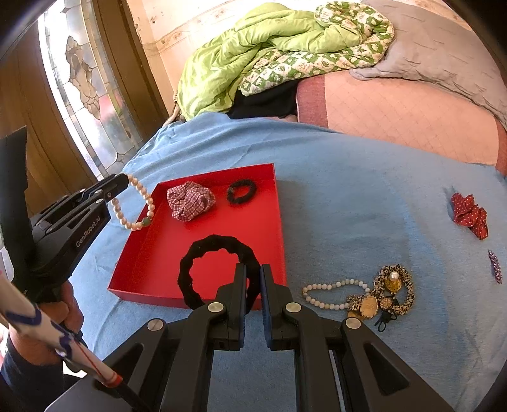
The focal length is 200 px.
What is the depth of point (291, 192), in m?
0.316
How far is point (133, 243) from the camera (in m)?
0.273
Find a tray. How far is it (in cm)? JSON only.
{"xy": [145, 276], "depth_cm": 24.9}
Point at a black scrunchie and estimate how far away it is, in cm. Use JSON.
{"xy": [245, 182], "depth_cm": 34.5}
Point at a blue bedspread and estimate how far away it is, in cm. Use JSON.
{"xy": [363, 205], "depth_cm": 26.2}
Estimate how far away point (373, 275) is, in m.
0.186
